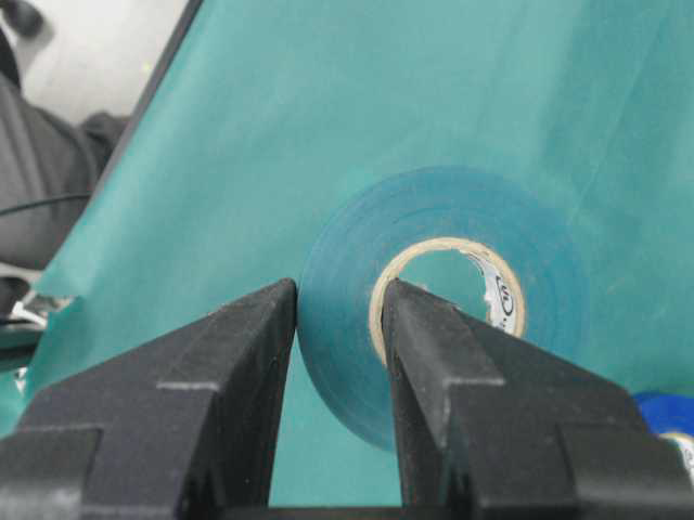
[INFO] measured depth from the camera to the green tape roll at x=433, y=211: 15.1 centimeters
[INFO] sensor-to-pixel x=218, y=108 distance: 35.6 centimeters
